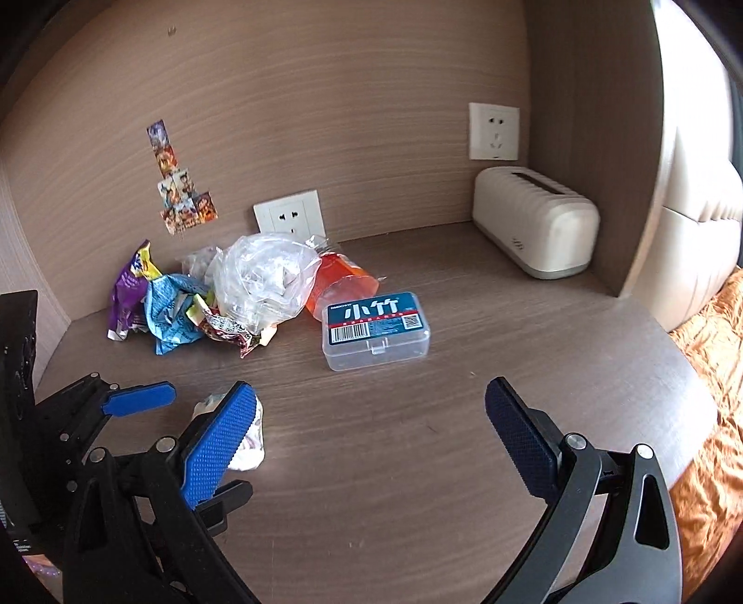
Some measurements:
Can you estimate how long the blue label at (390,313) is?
about 7.4 centimetres
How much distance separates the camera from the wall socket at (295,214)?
about 35.1 centimetres
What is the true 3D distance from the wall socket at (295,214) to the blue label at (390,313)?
about 20.7 centimetres
